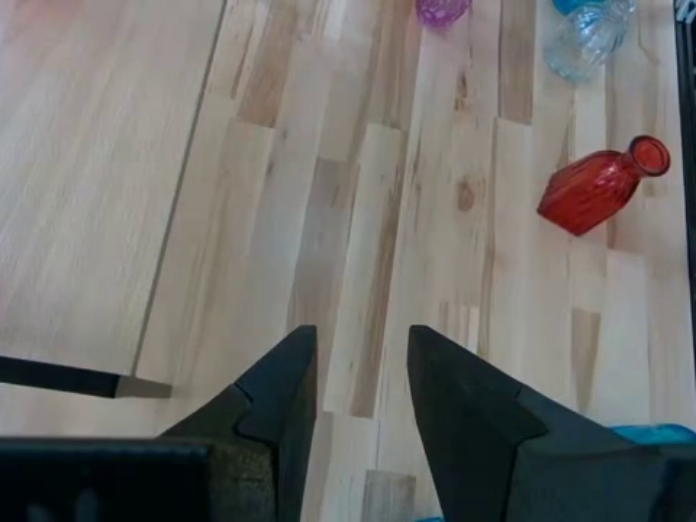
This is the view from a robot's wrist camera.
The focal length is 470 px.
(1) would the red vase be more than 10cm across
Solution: no
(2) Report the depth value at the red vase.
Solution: 42.5cm
